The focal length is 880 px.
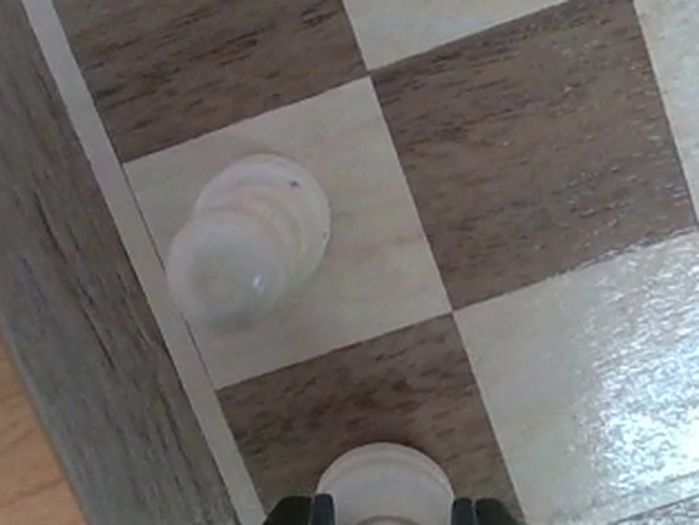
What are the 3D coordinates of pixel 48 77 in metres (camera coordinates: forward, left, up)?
(0.101, 0.034, 0.021)

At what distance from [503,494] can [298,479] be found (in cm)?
2.6

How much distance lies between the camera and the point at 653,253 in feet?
0.33

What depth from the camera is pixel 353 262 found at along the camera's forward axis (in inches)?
4.08

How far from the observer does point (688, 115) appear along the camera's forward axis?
0.10 metres

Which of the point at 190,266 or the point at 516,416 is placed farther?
the point at 516,416

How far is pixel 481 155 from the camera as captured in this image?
0.10 m

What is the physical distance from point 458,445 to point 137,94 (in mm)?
57

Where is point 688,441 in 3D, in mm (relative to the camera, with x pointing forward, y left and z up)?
(107, -42, -22)

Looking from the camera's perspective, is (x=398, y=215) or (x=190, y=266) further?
(x=398, y=215)

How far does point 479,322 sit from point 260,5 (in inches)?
1.76

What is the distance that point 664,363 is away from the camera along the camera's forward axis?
0.10 m

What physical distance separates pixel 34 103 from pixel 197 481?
0.163 ft

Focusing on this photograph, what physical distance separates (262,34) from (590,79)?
38mm

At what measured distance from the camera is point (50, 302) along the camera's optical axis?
0.11 metres

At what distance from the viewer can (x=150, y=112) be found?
0.332ft

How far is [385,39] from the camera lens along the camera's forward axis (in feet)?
0.32

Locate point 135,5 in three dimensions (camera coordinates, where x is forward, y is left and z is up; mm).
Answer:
(98, 24, 29)

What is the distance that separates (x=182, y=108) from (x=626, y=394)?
63mm

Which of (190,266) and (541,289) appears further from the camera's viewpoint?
(541,289)

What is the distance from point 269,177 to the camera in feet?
0.31
